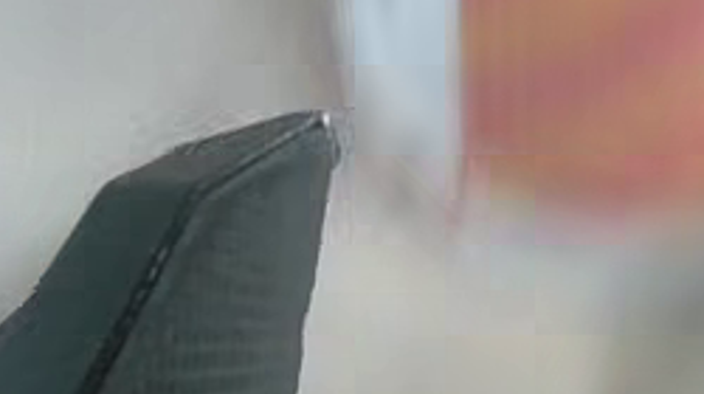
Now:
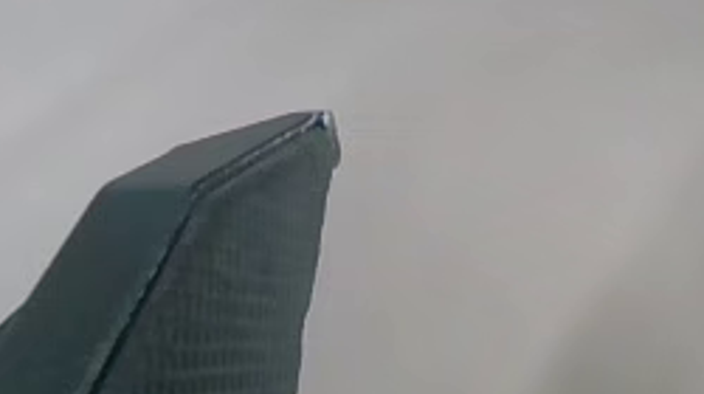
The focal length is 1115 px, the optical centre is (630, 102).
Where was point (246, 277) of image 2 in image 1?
on the gripper
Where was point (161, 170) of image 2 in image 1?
on the gripper
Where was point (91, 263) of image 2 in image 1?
on the gripper
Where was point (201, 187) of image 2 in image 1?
on the gripper
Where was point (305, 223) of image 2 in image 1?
on the gripper
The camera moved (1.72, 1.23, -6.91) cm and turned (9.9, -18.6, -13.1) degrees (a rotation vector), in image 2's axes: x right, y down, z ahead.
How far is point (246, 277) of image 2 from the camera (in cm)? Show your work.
Match in image 1: it moves with the camera, so can't triangulate
Estimated depth ≈ 7.8 cm
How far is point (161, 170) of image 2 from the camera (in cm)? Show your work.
Match in image 1: it moves with the camera, so can't triangulate
Estimated depth ≈ 8.0 cm
